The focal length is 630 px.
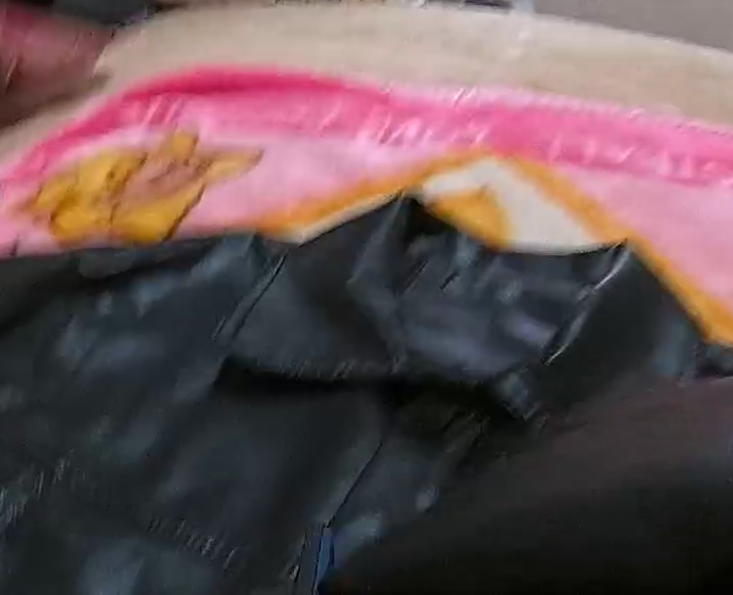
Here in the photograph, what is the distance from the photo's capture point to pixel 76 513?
0.192 meters

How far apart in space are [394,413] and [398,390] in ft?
0.037

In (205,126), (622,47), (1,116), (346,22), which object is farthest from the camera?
(346,22)

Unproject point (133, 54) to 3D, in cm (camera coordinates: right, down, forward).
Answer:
(-47.0, -51.1, 115.8)

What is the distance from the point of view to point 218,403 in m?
0.240

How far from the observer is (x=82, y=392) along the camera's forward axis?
0.242m

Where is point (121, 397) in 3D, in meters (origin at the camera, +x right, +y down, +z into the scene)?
(-0.100, 0.039, 0.241)

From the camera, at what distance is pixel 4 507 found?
19.2cm

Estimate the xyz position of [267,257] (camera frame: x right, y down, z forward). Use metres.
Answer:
(-0.049, -0.020, 0.312)

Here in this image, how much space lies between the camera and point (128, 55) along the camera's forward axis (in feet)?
3.799

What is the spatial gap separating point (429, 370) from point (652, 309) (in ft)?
0.339

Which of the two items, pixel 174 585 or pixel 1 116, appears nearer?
pixel 174 585

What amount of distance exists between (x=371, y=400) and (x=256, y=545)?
2.94 inches

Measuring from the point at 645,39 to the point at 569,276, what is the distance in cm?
123.6

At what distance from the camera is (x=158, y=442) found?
0.223m

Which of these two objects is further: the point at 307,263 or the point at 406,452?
the point at 307,263

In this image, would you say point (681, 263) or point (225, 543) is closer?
point (225, 543)

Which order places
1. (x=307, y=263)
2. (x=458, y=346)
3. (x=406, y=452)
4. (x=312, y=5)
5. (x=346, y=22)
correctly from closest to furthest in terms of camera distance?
(x=406, y=452), (x=458, y=346), (x=307, y=263), (x=346, y=22), (x=312, y=5)

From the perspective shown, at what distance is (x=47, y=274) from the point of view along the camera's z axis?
28.5cm

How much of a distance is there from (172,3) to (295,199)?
5.992 feet

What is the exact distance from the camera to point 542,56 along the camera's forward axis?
0.971m

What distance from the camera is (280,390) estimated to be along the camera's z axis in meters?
0.244

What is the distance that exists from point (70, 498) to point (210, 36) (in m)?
1.258
